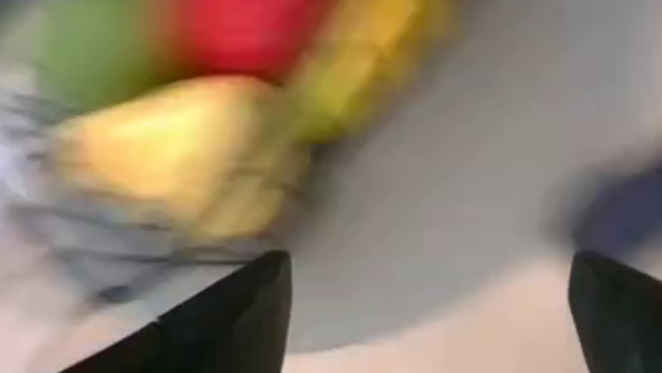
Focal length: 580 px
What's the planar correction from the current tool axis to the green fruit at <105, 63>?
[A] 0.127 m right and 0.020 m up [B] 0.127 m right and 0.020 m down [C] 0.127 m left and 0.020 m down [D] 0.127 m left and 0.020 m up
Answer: D
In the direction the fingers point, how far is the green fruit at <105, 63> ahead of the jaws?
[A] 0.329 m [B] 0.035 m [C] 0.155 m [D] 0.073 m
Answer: C
